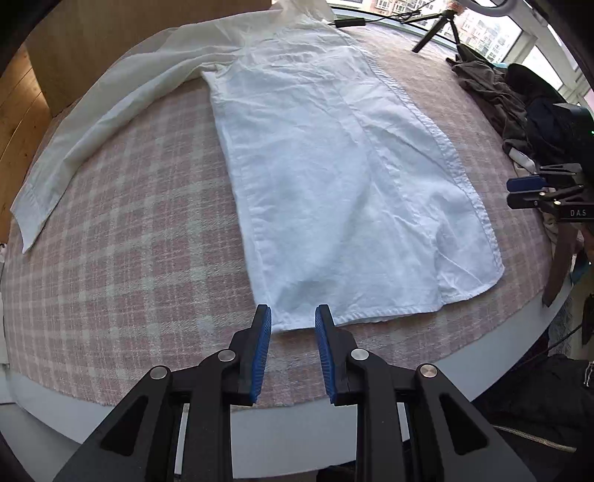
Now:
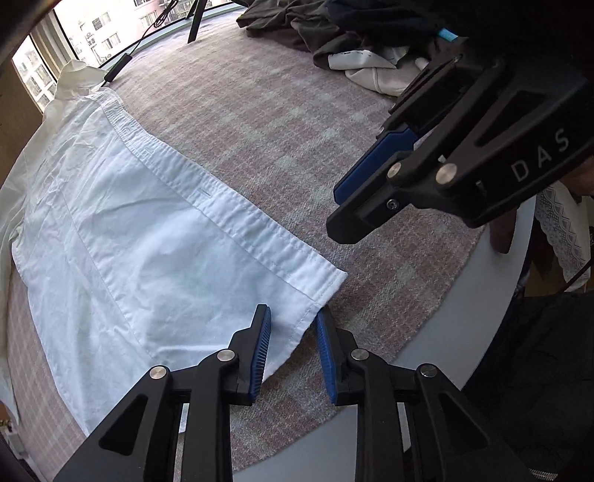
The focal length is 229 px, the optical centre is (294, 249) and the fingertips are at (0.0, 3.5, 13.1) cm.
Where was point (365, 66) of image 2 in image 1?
[526, 168]
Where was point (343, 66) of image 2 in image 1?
[515, 159]
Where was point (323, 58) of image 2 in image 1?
[509, 147]
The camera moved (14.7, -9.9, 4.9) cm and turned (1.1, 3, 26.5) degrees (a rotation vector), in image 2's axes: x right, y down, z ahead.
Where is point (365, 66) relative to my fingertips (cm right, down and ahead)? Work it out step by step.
Match in image 1: (526, 168)
Lens distortion: too large to triangulate
Estimated depth: about 17.2 cm
Right of the camera: about 7.3 cm
Down from the camera: about -18.8 cm
From the fingertips = (right, down, depth) - fingertips = (7.3, -18.8, 17.2) - (0.0, 3.5, 13.1) = (7.3, -22.3, 4.1) cm
Between the fingers? no
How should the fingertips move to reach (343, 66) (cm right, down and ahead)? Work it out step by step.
Match in image 1: (515, 159)
Lens distortion: too large to triangulate
Estimated depth: about 17.8 cm
Right of the camera: about 5.1 cm
Down from the camera: about -19.0 cm
From the fingertips = (right, down, depth) - fingertips = (5.1, -19.0, 17.8) - (0.0, 3.5, 13.1) = (5.1, -22.5, 4.7) cm
Between the fingers? no
